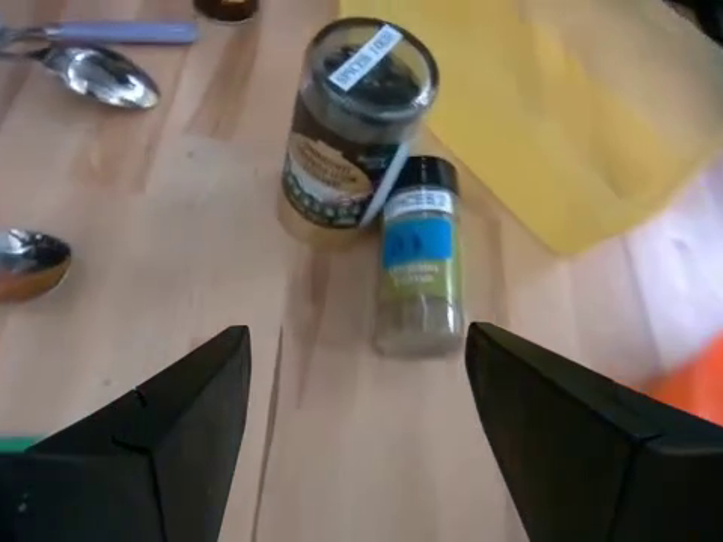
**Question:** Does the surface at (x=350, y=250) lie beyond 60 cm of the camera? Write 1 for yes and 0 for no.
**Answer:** 0

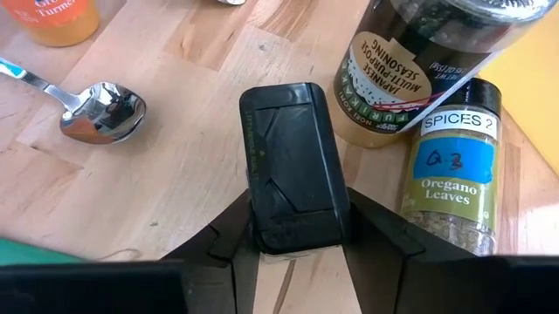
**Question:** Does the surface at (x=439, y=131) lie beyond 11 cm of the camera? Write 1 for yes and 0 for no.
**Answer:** 1

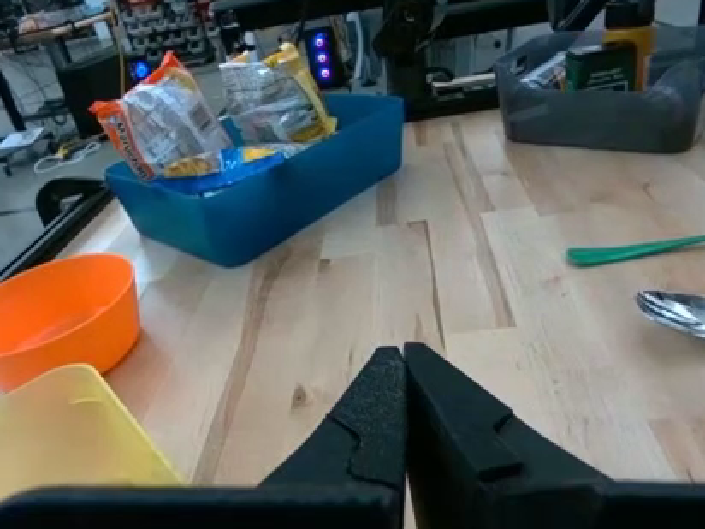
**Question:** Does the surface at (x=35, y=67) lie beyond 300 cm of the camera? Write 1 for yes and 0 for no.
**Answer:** 1

